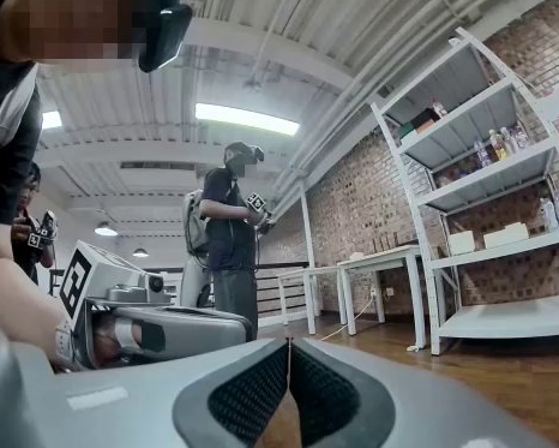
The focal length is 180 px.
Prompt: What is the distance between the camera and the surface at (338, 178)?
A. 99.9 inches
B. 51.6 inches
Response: A

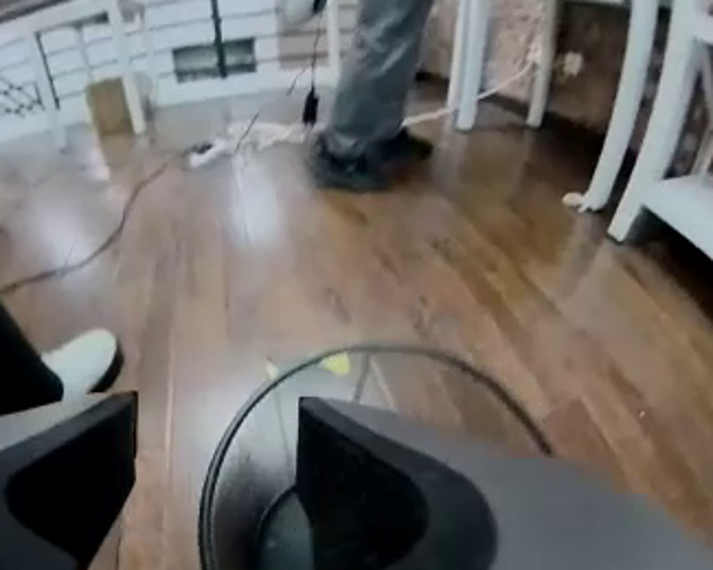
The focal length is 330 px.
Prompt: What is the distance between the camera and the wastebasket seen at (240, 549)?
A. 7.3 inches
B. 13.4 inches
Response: B

